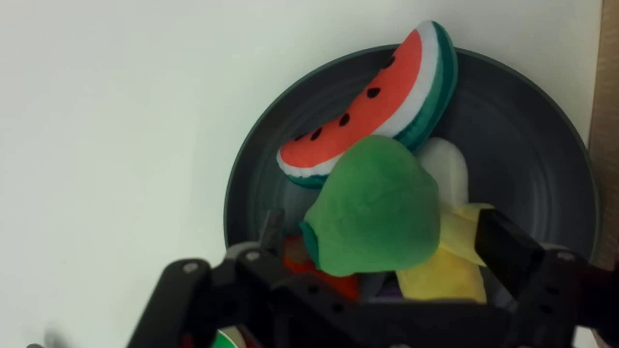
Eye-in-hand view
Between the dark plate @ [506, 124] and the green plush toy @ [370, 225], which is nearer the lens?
It's the green plush toy.
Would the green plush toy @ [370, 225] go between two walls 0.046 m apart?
no
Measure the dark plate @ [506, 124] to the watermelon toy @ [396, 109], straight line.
approx 0.100 m
